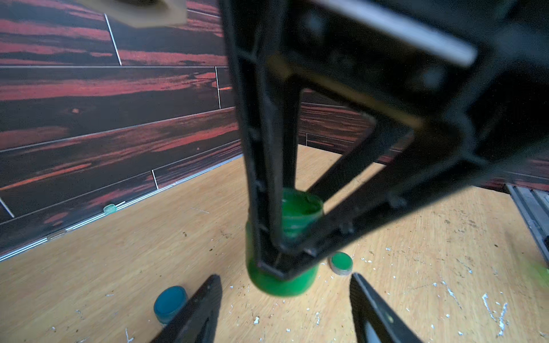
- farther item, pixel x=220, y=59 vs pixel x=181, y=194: Pixel x=220, y=59
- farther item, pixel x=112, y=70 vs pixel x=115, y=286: Pixel x=112, y=70
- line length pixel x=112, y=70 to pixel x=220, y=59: 10.3 inches
